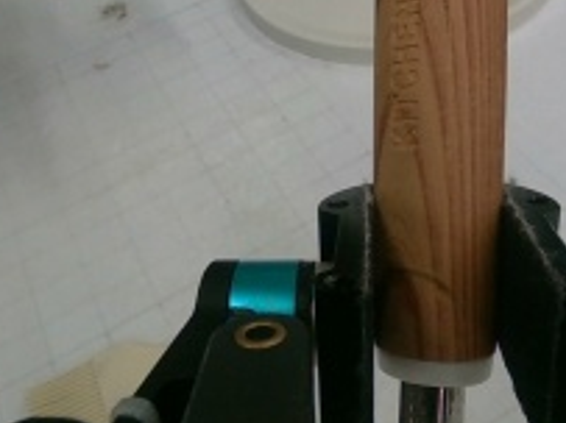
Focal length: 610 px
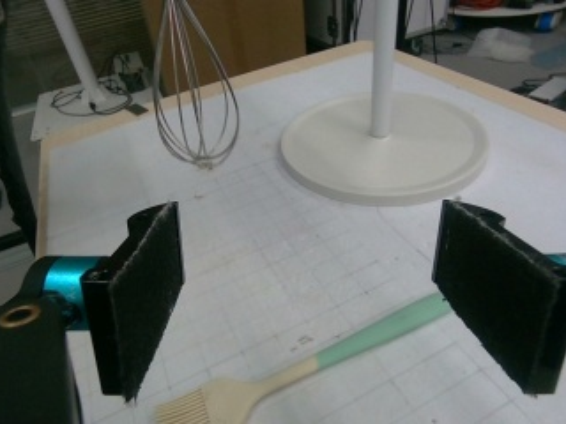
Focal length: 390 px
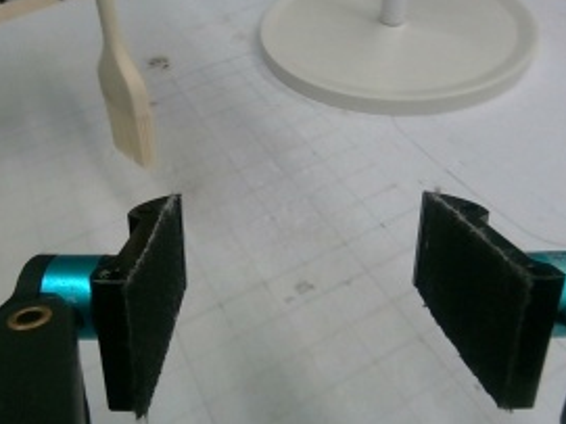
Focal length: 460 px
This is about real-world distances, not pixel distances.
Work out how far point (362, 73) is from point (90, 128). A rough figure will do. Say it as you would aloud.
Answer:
nineteen centimetres
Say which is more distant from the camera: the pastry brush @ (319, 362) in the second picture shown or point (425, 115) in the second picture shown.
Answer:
point (425, 115) in the second picture shown
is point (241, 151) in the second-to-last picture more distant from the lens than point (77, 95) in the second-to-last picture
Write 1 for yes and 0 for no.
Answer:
0
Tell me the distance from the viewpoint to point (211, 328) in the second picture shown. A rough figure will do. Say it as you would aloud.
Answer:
twenty-six centimetres
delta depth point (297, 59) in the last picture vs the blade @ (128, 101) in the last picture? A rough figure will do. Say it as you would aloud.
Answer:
thirteen centimetres
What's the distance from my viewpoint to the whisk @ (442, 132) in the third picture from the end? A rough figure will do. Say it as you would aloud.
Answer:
nine centimetres
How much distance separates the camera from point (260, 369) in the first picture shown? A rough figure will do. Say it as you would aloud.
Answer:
six centimetres
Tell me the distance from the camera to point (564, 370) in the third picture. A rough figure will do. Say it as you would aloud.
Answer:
nineteen centimetres
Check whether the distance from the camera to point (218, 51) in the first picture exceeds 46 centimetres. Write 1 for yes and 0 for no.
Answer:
0
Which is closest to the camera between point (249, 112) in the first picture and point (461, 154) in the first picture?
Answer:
point (461, 154) in the first picture
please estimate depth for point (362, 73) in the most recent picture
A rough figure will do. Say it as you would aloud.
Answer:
thirty-two centimetres
